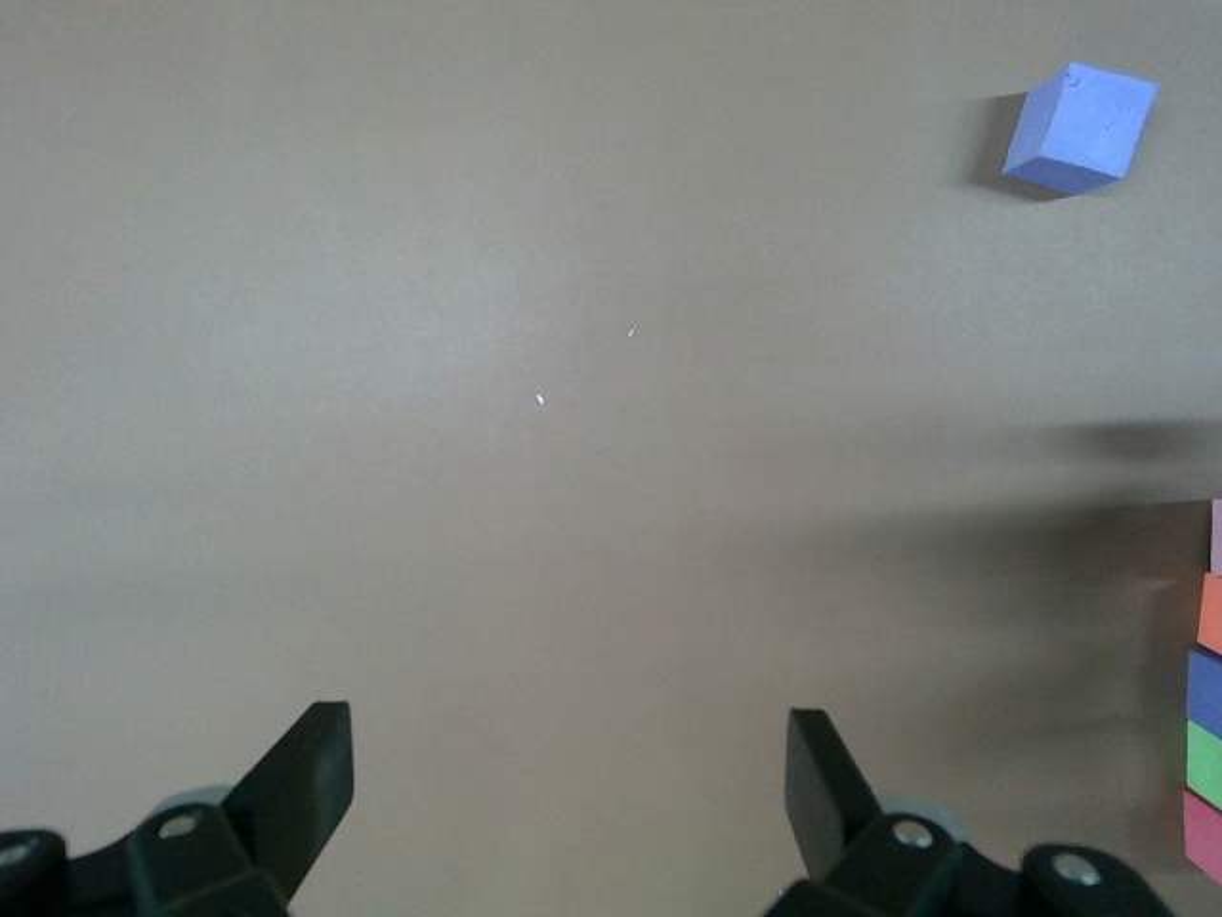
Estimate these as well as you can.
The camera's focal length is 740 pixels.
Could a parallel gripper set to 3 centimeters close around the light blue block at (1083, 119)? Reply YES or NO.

NO

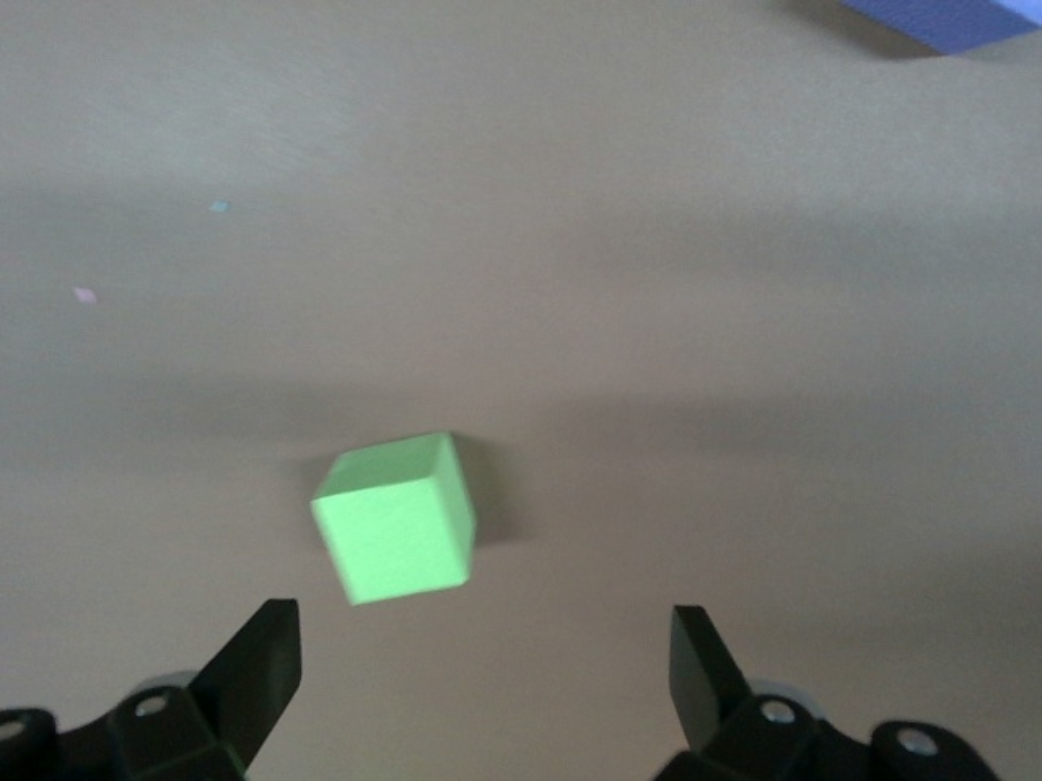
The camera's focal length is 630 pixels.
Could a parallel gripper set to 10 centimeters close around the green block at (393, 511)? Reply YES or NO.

YES

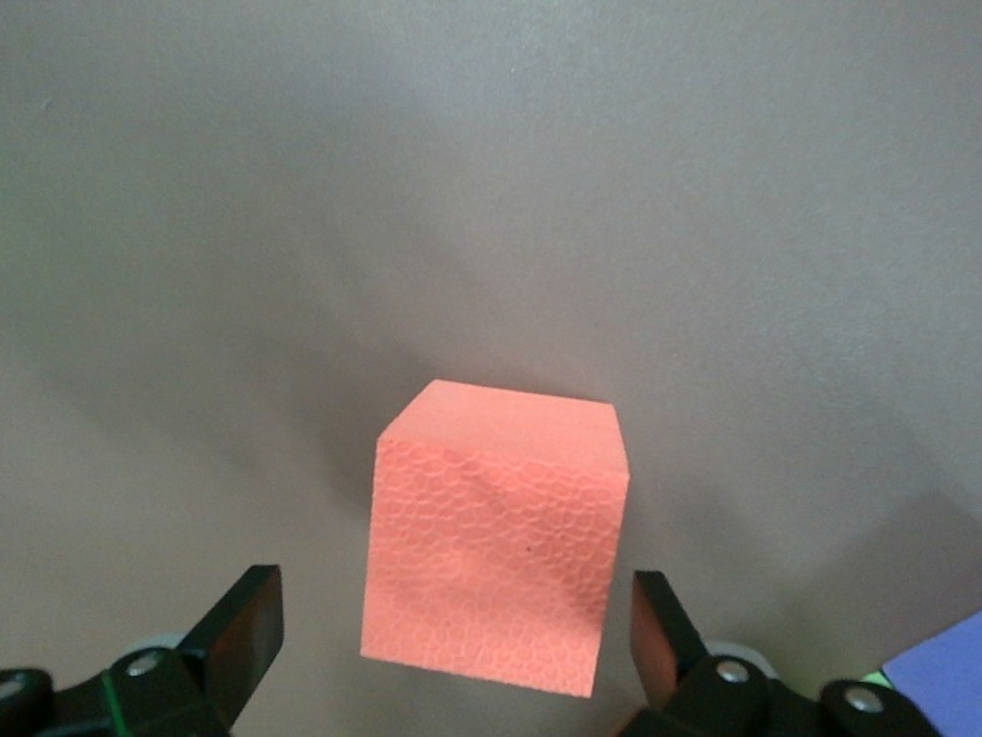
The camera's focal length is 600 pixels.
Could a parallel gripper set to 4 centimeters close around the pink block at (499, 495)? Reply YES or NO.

NO

